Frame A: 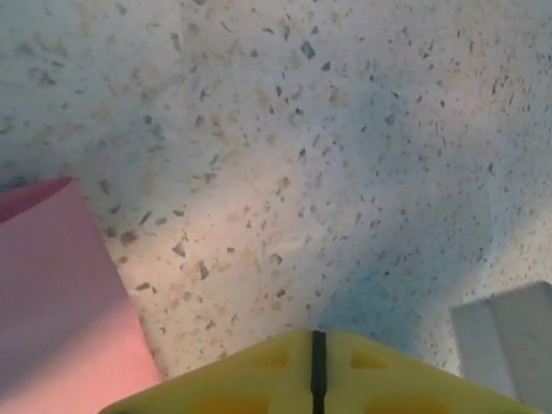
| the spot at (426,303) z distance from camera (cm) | 20 |
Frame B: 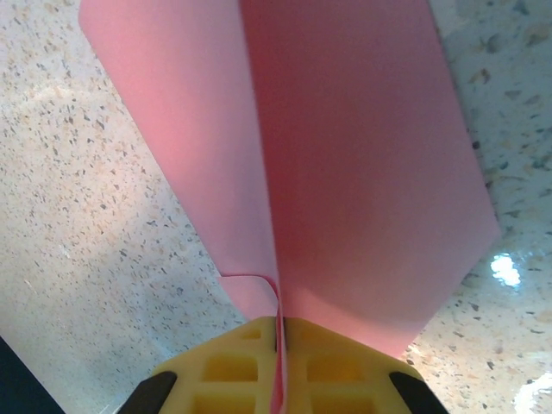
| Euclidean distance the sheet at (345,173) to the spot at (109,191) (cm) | 11 |
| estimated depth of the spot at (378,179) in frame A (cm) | 16 |
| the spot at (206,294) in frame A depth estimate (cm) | 13 |
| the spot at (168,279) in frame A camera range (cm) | 12 |
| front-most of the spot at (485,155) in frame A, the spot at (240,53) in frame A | spot at (240,53) in frame A |
